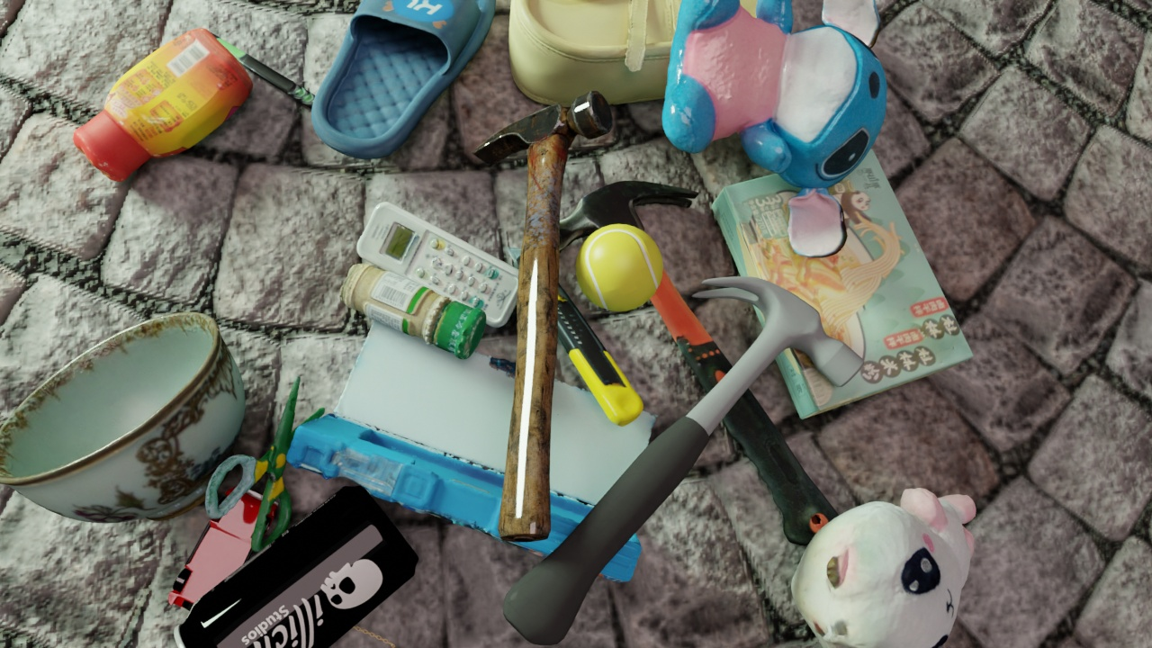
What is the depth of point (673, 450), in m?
0.55
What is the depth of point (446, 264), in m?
0.64
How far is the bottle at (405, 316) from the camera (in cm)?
63.2
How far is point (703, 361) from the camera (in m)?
0.65
